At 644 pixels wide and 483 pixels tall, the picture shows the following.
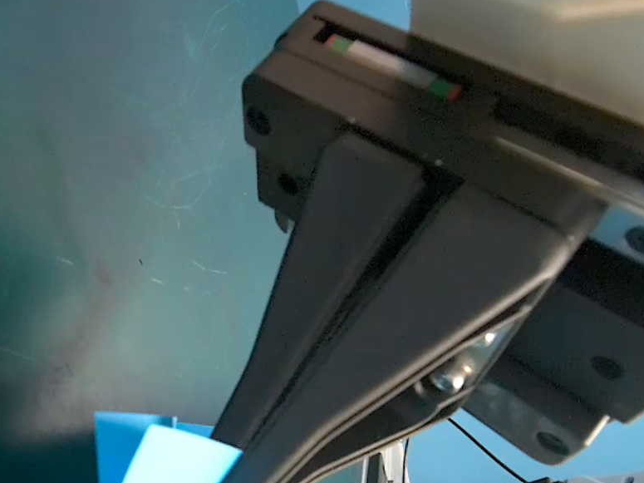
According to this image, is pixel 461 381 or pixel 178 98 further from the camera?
pixel 178 98

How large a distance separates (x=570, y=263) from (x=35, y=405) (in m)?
0.114

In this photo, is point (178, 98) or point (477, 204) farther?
point (178, 98)

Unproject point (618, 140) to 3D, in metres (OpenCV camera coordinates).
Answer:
(0.050, -0.015, 0.124)

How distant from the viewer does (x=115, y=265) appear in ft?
0.495

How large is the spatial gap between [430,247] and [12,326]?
0.085 m

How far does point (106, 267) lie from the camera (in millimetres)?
146

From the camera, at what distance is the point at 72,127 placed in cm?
14.4

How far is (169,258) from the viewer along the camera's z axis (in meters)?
0.186

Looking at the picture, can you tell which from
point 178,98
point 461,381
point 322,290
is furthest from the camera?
point 178,98

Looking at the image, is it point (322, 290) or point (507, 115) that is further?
point (507, 115)

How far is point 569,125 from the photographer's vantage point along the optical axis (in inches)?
5.00

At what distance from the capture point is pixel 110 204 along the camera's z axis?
0.155 meters

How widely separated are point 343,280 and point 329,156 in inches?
1.01

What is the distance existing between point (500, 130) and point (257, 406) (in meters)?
0.069

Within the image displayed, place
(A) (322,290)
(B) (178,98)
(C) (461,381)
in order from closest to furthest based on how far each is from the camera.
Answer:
(A) (322,290)
(C) (461,381)
(B) (178,98)

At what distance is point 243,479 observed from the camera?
9.9 centimetres

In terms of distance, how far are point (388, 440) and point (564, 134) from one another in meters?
0.066

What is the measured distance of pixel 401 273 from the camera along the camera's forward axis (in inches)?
4.39

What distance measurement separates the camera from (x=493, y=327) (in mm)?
114

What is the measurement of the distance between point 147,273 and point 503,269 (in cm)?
10.1

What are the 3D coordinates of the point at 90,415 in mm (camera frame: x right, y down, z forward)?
(-57, 40, 125)

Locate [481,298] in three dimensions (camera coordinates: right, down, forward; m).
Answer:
(0.026, 0.010, 0.110)
